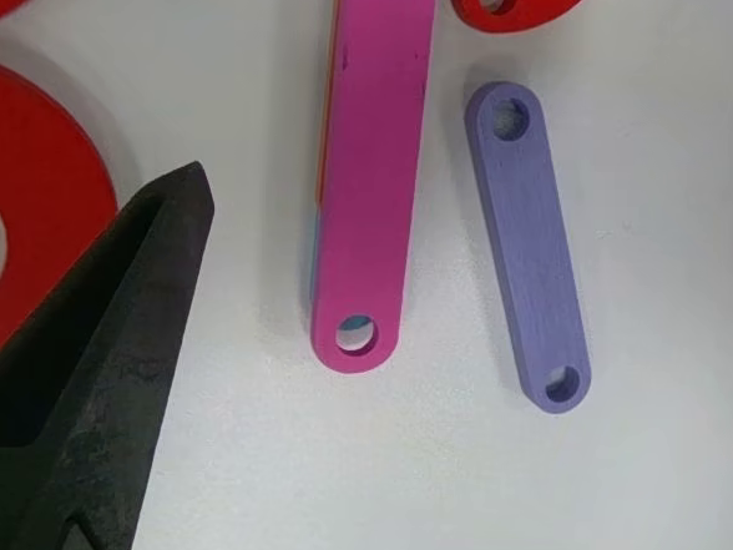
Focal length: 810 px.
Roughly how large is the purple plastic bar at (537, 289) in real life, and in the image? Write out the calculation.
Physical size ≈ 8.7 cm
Opposite edges: (497, 82), (561, 412)
Apparent size = √((561 - 497)² + (412 - 82)²) = 336 px
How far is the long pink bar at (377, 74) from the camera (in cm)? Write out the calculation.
Physical size ≈ 2.0 cm
Opposite edges: (332, 70), (426, 79)
Apparent size = √((426 - 332)² + (79 - 70)²) = 94 px
Distance from the camera = focal length · physical size / apparent size = 810 · 2.0 / 94 = 17.2 cm
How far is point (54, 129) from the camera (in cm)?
15.0
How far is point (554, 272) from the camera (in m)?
0.20
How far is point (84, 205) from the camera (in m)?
0.15
